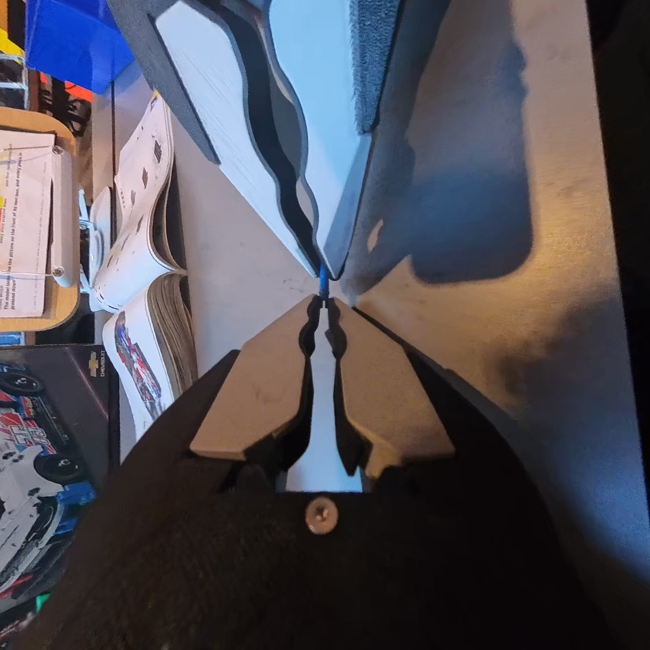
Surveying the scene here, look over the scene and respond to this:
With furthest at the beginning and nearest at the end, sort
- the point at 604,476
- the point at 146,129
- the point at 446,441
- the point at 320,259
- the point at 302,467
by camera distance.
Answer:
1. the point at 146,129
2. the point at 302,467
3. the point at 320,259
4. the point at 604,476
5. the point at 446,441

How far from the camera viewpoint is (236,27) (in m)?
0.082

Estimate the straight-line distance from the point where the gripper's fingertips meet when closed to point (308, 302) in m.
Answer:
0.030

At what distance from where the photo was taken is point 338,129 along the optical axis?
87mm

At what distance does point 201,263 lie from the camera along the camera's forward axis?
273mm

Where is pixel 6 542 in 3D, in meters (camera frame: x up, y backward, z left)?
(-0.318, -0.399, 0.466)

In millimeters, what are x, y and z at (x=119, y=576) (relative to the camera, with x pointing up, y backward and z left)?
(-39, -43, 32)

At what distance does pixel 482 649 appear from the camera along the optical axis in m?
0.037

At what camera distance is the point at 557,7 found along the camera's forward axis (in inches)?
3.89

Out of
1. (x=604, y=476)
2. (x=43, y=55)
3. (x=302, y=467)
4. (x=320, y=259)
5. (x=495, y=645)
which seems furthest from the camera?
(x=43, y=55)

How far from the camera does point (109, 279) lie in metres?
0.344

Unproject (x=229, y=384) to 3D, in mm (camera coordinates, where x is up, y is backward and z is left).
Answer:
(-18, -82, 29)

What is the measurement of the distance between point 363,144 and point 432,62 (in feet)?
0.275

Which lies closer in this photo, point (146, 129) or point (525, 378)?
point (525, 378)

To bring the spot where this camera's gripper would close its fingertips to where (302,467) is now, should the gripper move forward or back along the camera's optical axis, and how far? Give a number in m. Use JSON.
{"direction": "forward", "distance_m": 0.029}

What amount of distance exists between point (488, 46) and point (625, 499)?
17.6 centimetres

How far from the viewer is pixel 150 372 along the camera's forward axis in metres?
0.290

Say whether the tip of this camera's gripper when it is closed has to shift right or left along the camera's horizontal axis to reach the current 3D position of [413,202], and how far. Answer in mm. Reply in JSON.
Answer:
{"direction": "right", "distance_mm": 44}

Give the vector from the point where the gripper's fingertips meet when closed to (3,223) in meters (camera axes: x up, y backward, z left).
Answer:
(0.128, -0.234, 0.454)

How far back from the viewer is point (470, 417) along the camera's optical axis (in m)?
0.072

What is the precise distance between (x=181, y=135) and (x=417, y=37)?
27.8cm

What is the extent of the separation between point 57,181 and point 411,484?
590 millimetres

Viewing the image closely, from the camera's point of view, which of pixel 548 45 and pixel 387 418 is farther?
pixel 548 45

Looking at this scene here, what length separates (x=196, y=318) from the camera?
279 millimetres

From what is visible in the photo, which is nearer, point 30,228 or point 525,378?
point 525,378

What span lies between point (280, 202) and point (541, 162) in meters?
0.100

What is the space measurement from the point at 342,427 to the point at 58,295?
20.23 inches
